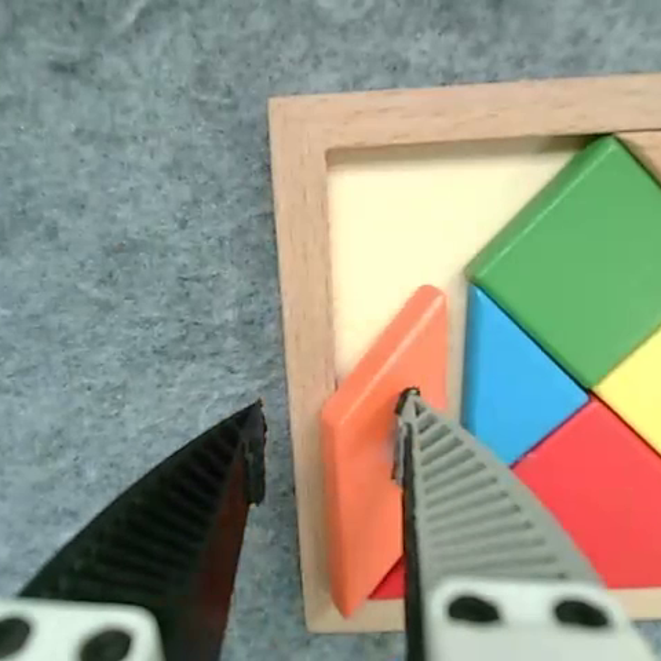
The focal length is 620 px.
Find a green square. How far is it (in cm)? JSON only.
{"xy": [599, 256], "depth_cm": 11.7}
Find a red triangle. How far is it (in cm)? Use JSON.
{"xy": [630, 517], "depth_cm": 13.6}
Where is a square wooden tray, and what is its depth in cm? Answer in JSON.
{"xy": [299, 276], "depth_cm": 12.2}
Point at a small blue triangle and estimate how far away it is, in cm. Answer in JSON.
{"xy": [517, 387], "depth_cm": 12.6}
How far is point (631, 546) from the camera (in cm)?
13.8
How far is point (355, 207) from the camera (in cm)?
12.3
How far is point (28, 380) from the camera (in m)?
0.14
